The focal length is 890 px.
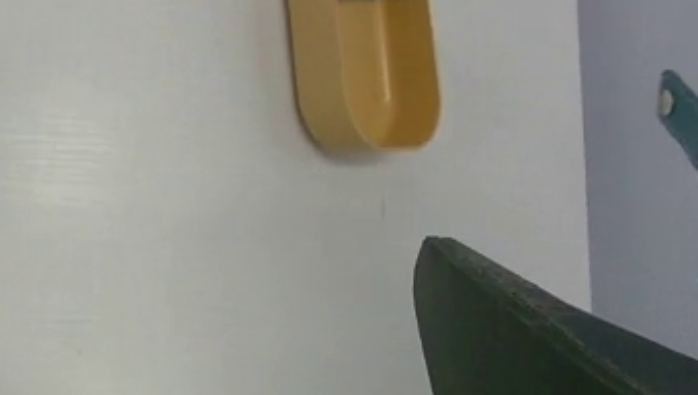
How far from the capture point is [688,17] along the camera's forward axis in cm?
84.6

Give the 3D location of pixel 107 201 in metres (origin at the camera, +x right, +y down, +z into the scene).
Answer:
(-0.126, 0.002, 0.450)

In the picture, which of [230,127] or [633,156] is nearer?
[230,127]

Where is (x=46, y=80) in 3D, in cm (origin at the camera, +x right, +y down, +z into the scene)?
(-15.1, -5.8, 42.3)

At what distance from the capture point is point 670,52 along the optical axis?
855 mm

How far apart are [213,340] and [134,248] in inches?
3.01

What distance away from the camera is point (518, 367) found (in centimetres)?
10.9

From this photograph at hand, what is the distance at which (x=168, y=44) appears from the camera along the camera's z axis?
1.596 ft

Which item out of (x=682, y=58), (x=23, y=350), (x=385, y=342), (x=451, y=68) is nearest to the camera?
(x=23, y=350)

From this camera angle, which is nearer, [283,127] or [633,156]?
[283,127]

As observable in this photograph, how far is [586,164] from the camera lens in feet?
2.95

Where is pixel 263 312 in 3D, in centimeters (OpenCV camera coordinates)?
(-5.3, 6.8, 53.4)

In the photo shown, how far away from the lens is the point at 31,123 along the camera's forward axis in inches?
16.39

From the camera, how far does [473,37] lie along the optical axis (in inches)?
28.72

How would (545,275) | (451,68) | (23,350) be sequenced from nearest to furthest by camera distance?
(23,350) → (451,68) → (545,275)

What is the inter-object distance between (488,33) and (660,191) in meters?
0.23

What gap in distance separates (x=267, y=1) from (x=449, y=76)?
199 millimetres

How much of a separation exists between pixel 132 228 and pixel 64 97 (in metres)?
0.08

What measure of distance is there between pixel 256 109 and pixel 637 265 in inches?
18.44

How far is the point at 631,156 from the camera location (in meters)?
0.87

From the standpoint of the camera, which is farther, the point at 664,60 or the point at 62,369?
the point at 664,60

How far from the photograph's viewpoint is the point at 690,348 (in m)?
0.84

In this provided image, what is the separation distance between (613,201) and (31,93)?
24.12 inches
